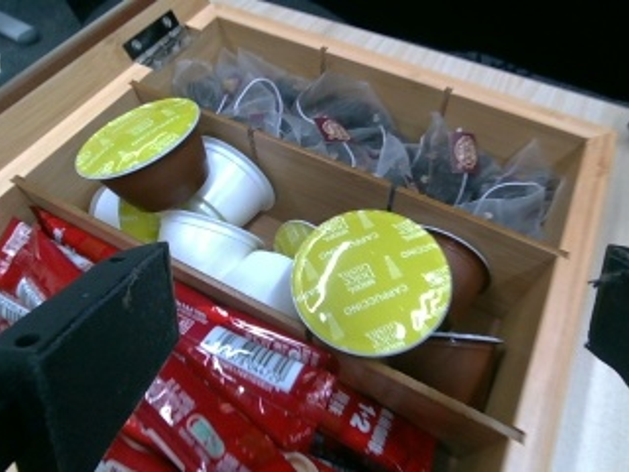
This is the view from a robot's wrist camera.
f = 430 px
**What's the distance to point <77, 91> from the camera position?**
20.3cm

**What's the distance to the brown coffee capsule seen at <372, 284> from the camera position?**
14.0cm

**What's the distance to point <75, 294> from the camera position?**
7.0cm

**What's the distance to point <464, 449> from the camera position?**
15.1cm

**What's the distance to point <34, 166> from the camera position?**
18.5cm

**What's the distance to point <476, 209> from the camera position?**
20.2cm

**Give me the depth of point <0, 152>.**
18.4cm

